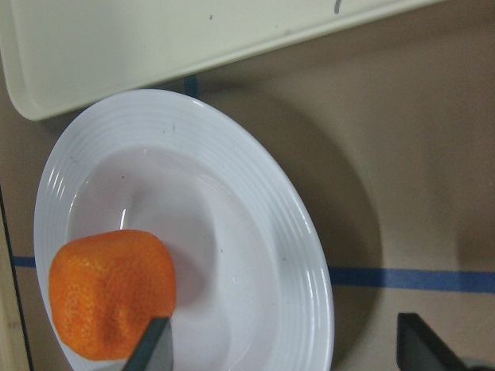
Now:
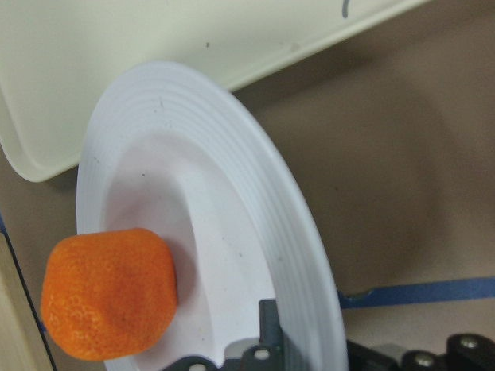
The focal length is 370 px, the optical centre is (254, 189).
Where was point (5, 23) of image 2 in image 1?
out of view
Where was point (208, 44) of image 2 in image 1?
[211, 17]
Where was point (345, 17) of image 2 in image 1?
[337, 12]
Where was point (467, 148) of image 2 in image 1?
[422, 149]
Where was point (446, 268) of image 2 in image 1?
[386, 257]
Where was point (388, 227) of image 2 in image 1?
[342, 211]
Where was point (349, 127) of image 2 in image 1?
[323, 114]
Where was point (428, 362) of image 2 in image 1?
on the gripper
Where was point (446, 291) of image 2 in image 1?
[382, 277]
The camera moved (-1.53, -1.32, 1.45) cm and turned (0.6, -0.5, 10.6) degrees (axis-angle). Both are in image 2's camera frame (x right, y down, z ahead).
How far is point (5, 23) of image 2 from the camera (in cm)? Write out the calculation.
In image 1: out of view, so can't triangulate
Depth by eye: about 26.7 cm
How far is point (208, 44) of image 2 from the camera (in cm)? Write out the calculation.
In image 1: (211, 17)
Lens distortion: small
Without the rotation = (211, 17) rotated by (-0.6, 0.5, -10.6) degrees = (184, 32)
Disparity in x = 184 - 208 = -24 px
Pixels from centre = 184 - 254 = -70 px
Depth = (focal length * move right - pixels from centre * move ahead) / disparity = (370 * (-1.53) - (-70) * 1.45) / (-24) = (-566.1 - (-101.5)) / (-24) = -464.6 / (-24) = 19.4 cm
